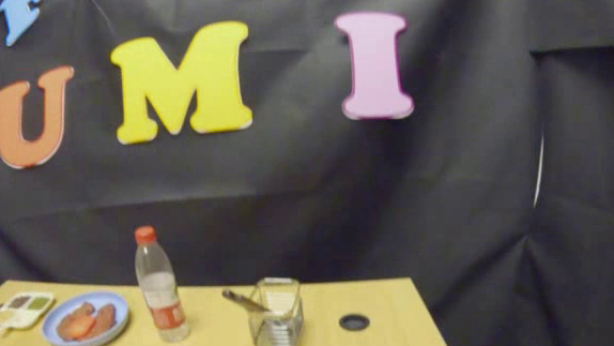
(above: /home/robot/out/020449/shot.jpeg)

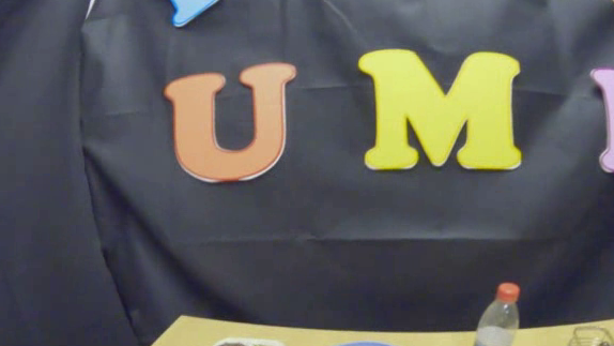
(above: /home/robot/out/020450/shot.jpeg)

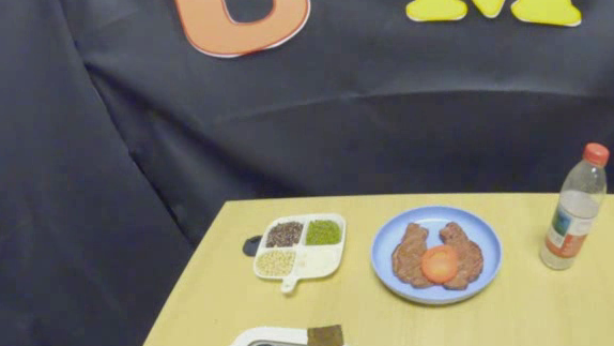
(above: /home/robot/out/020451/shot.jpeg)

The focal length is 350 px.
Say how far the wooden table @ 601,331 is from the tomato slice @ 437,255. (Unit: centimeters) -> 29.9
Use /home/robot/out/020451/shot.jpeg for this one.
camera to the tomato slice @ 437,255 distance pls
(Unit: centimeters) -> 48.1
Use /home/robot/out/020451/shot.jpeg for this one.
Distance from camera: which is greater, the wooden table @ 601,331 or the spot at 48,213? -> spot at 48,213
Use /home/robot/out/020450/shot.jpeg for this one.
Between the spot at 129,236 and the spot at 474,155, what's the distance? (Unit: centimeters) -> 88.3
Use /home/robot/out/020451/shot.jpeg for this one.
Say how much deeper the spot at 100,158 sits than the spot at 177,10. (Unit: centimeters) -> 10.7
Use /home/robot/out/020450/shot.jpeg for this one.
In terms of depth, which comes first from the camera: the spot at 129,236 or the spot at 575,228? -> spot at 575,228
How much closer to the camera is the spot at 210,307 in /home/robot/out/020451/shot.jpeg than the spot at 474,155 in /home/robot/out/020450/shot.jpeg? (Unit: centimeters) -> 18.1
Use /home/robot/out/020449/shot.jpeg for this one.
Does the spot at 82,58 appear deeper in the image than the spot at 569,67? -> yes
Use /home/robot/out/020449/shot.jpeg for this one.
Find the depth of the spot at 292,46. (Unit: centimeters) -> 76.2
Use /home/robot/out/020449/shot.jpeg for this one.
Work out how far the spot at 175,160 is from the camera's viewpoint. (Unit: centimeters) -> 80.9
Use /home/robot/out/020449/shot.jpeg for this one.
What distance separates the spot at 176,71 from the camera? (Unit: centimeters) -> 77.0
